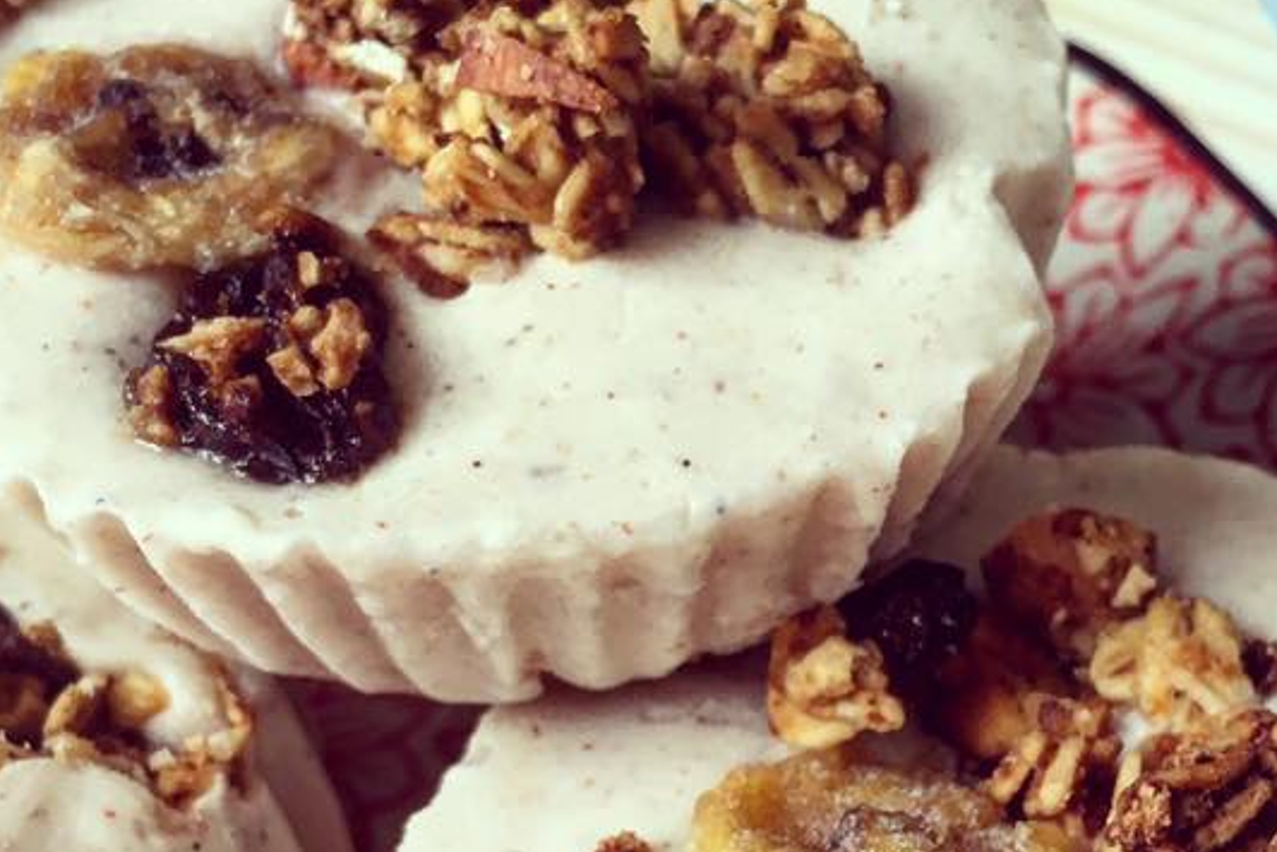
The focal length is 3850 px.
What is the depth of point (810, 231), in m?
0.213
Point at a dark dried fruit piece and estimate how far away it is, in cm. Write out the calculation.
Location: (274, 363)
Edge pixels: (166, 450), (368, 274)
Span in the image = √((368 - 166)² + (450 - 274)²) = 268 px
True span ≈ 1.4 cm
Depth = focal length · true span / span in the image = 3850 · 1.4 / 268 = 20.1 cm
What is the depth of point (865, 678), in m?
0.206
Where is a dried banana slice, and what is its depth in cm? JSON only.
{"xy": [140, 154], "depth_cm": 21.3}
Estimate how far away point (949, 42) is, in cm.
22.3
